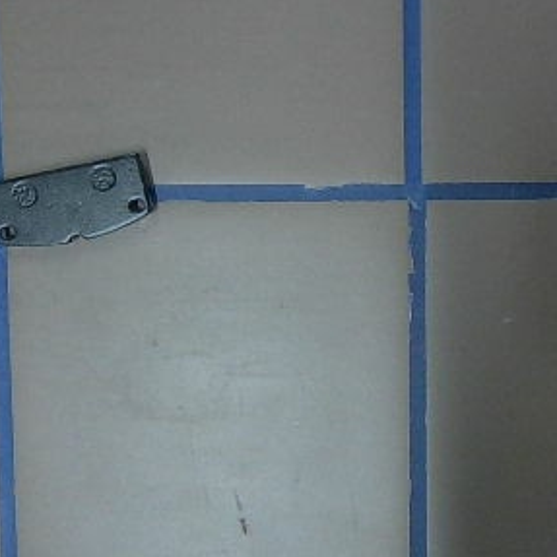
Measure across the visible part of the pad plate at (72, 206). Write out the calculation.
Actual size: about 4.1 cm
Edge pixels: (64, 168), (79, 240)
Apparent size = sqrt((79 - 64)^2 + (240 - 168)^2) = 74 px
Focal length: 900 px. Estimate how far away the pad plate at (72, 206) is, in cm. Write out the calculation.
Distance from the camera = focal length * actual size / apparent size = 900 * 4.1 / 74 = 49.9 cm
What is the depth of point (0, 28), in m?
0.507
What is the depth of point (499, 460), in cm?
52.7
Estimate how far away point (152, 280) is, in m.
0.518
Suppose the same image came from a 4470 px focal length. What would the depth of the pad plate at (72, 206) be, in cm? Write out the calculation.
Distance from the camera = focal length * actual size / apparent size = 4470 * 4.1 / 74 = 247.7 cm
